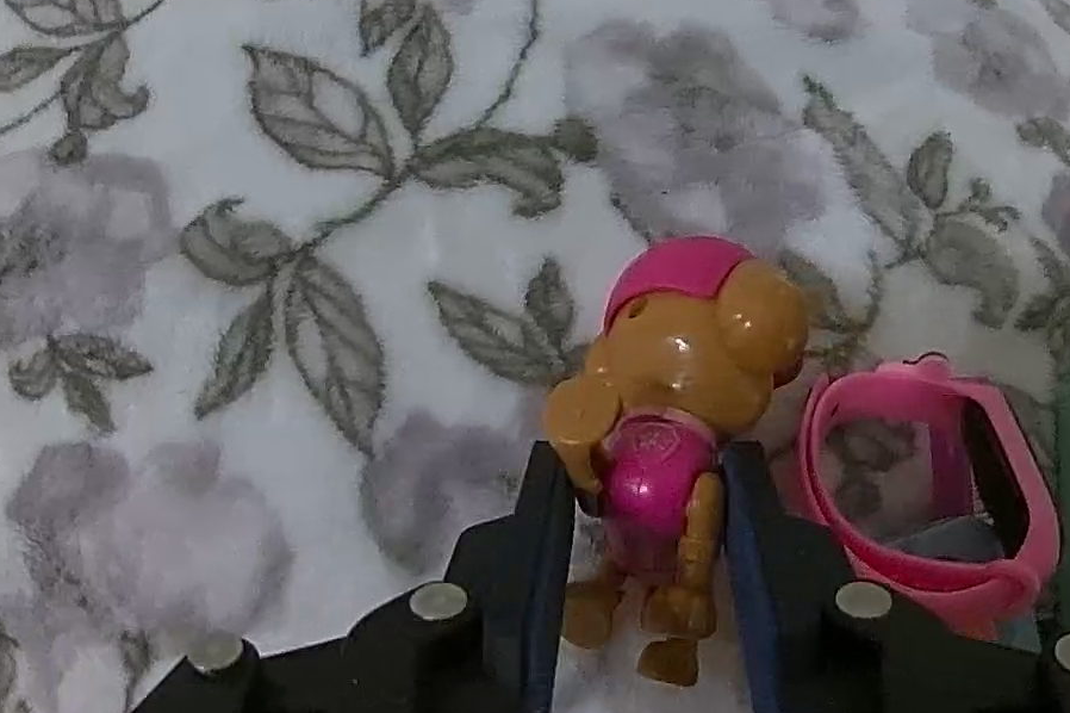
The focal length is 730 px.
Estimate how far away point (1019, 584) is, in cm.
11.2
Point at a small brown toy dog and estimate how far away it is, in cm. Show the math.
Pixel: (704, 326)
Endpoints: (587, 647), (719, 239)
Span in pixels = sqrt((719 - 587)**2 + (647 - 239)**2) = 429 px
Physical span ~ 7.8 cm
Depth = focal length * physical span / span in pixels = 730 * 7.8 / 429 = 13.3 cm
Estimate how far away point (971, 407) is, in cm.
15.2
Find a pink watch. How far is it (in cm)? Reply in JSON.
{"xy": [970, 423], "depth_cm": 15.1}
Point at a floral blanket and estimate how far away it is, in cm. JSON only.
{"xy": [201, 90], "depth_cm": 15.5}
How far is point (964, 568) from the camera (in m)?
0.113
